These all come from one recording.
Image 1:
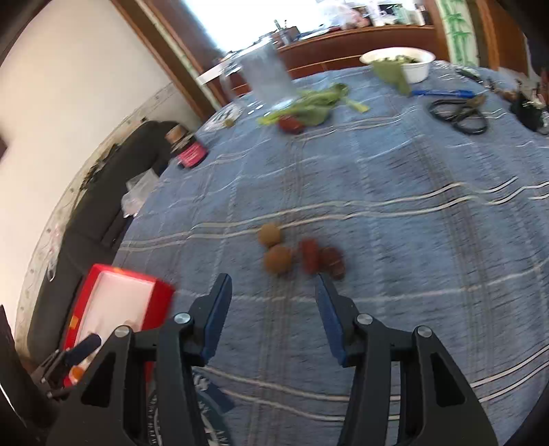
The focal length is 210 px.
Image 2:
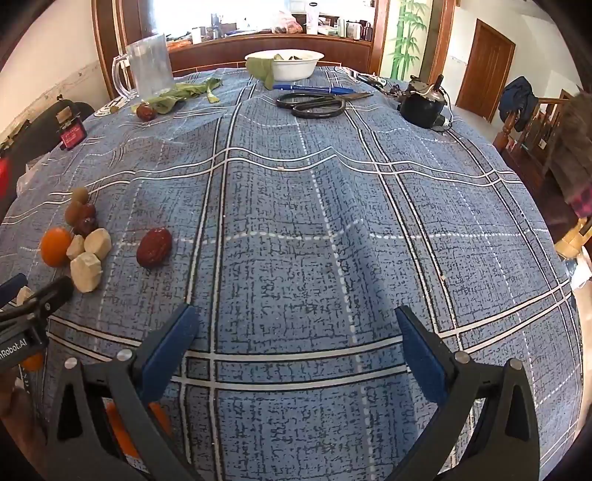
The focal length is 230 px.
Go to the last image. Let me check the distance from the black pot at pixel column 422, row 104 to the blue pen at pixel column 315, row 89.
Approximately 16.9 cm
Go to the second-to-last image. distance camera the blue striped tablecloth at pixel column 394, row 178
Approximately 17.1 cm
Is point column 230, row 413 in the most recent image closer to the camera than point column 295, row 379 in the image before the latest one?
Yes
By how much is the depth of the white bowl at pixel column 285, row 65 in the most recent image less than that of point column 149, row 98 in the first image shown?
82.0 cm
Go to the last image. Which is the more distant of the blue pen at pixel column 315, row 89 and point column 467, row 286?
The blue pen at pixel column 315, row 89
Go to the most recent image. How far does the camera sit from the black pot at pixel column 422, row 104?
Approximately 22.3 cm
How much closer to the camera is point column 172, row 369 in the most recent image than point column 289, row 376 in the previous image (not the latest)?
4.5 cm
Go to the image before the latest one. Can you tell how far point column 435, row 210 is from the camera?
Approximately 13.5 cm
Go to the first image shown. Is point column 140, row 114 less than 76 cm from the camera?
No
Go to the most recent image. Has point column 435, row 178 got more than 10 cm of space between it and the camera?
Yes
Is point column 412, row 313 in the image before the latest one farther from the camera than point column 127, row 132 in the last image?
No
